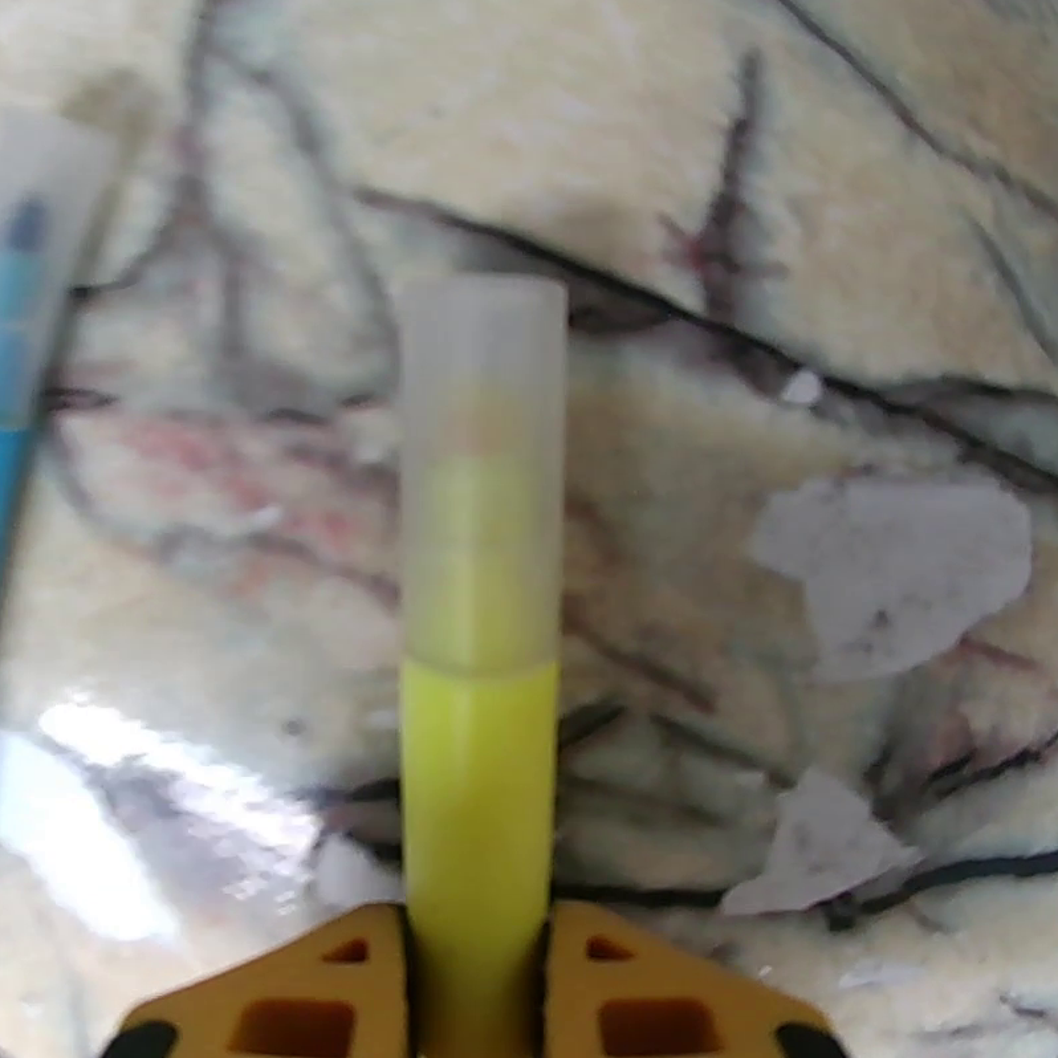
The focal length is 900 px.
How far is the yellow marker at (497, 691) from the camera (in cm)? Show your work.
Real size ≈ 1.5 cm
Edge pixels: (402, 691), (557, 691)
Size in the image = 557 − 402 = 155 px
Depth = focal length × real size ÷ size in the image = 900 × 1.5 ÷ 155 = 8.7 cm
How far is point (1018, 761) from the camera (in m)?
0.092
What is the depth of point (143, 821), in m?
0.100
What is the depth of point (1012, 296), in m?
0.090
